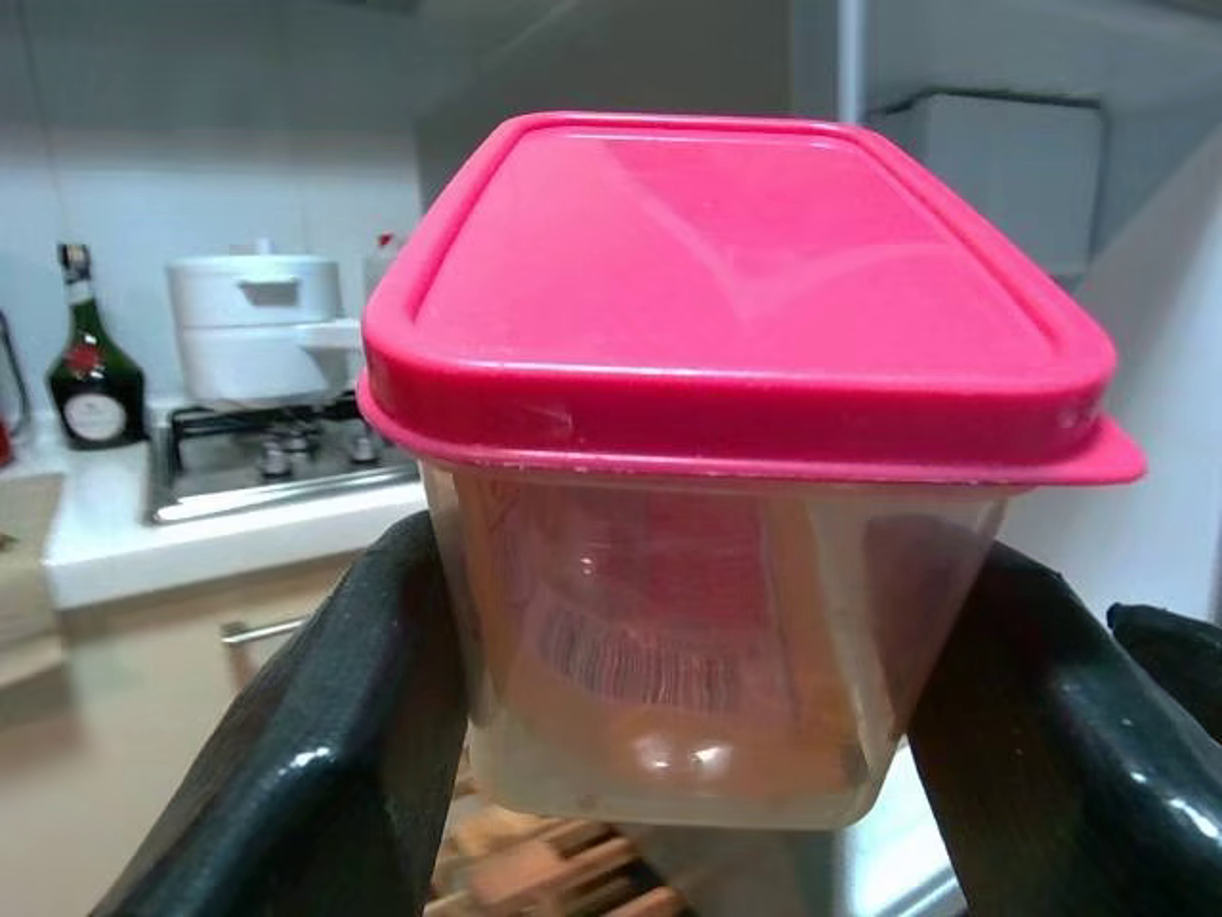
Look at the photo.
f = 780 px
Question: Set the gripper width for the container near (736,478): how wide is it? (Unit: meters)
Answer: 0.07 m.

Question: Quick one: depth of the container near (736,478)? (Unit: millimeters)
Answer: 58 mm.

